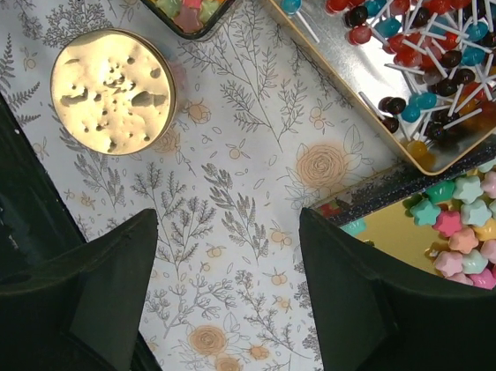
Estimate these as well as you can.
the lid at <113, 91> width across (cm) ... 8.3
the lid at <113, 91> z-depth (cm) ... 22.6
